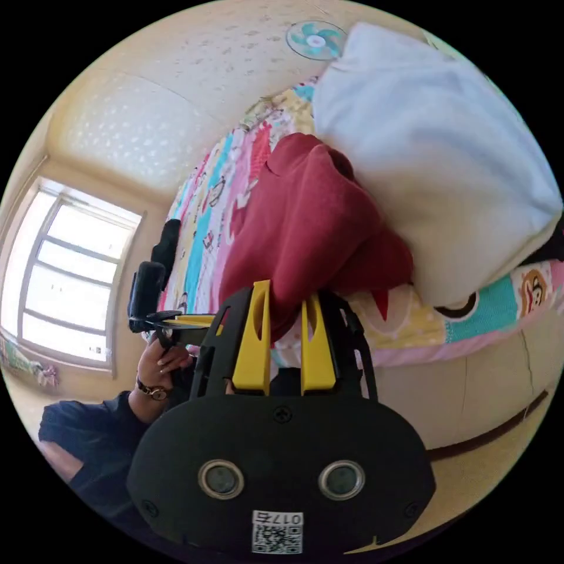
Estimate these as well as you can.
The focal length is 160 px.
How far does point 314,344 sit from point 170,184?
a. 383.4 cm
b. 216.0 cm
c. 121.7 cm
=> b. 216.0 cm
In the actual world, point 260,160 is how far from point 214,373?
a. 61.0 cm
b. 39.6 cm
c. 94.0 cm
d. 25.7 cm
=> a. 61.0 cm
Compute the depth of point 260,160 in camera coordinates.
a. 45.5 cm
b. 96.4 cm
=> a. 45.5 cm
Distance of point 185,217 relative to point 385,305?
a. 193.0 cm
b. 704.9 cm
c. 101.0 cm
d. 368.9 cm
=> c. 101.0 cm
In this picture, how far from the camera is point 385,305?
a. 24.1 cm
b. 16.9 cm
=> b. 16.9 cm
